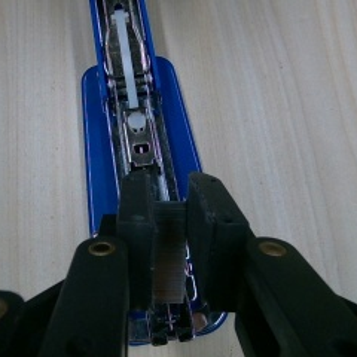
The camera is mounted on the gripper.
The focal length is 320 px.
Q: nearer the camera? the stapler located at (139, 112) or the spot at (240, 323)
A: spot at (240, 323)
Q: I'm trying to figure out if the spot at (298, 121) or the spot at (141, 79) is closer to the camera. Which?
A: spot at (141, 79)
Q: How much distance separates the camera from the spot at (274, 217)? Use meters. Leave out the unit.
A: 0.161
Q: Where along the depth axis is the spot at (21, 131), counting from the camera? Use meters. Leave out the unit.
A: 0.160
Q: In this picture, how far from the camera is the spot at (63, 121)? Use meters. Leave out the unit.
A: 0.163
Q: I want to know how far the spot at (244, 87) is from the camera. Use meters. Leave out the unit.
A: 0.177
